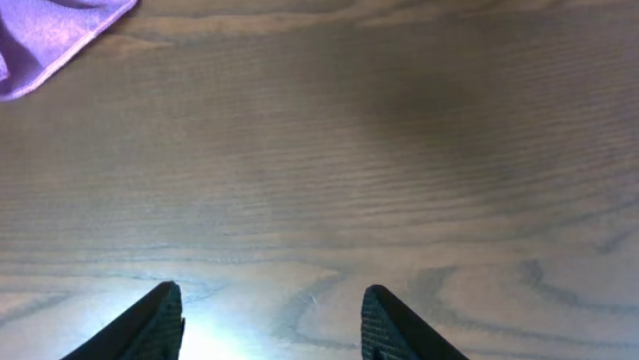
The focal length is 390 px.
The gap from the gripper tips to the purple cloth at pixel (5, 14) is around 31.8 centimetres.
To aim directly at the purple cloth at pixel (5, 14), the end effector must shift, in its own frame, up.
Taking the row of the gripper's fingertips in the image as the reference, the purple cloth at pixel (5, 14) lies above it.
